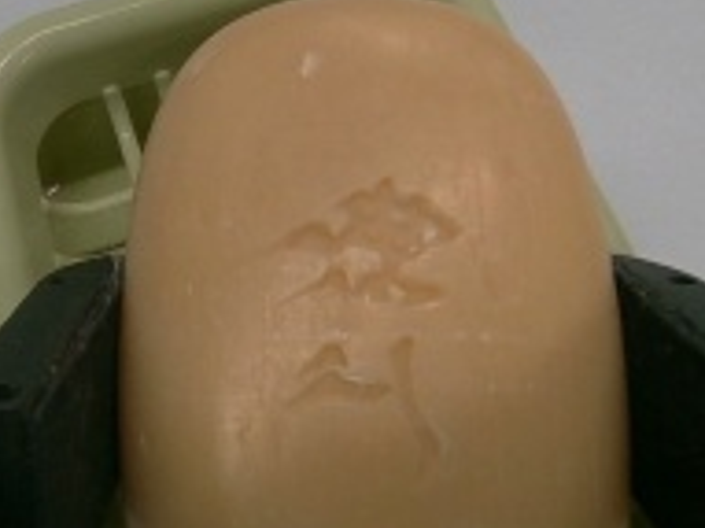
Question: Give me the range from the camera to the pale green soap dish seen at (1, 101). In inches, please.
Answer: 4.4 inches

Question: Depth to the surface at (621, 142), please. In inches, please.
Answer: 6.0 inches

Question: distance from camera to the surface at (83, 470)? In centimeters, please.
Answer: 7.3 centimeters

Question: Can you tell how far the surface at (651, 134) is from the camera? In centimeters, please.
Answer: 15.3 centimeters

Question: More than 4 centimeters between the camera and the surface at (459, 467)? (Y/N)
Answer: Y

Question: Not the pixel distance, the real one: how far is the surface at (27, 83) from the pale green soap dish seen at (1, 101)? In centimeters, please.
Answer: 0.5 centimeters

